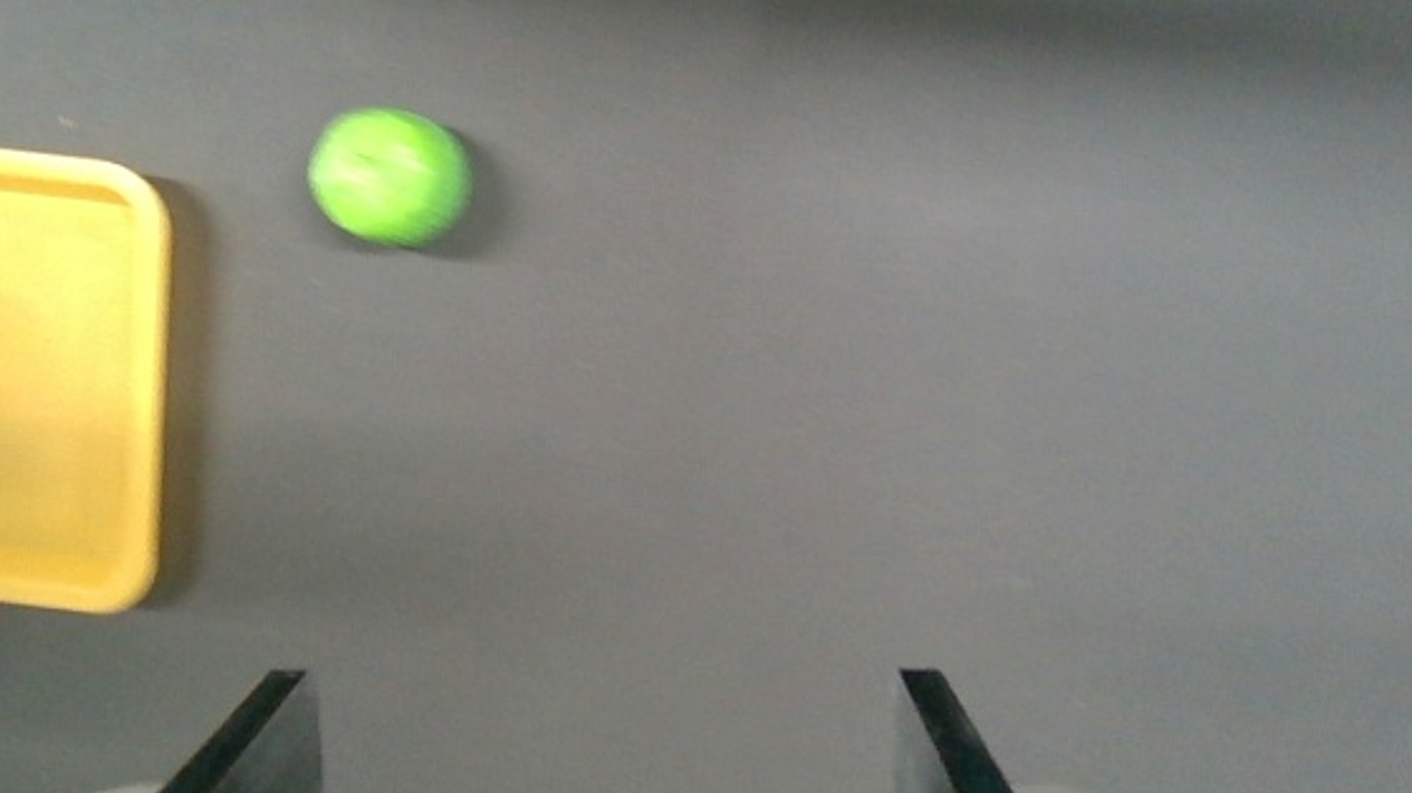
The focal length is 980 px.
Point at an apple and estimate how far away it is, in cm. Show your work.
Position in the image: (392, 175)
Endpoints: (311, 151), (469, 204)
Span in the image = sqrt((469 - 311)**2 + (204 - 151)**2) = 167 px
Real span ~ 9.0 cm
Depth = focal length * real span / span in the image = 980 * 9.0 / 167 = 52.8 cm
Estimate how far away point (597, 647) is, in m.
0.602
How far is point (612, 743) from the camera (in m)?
0.611
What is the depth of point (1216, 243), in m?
0.558
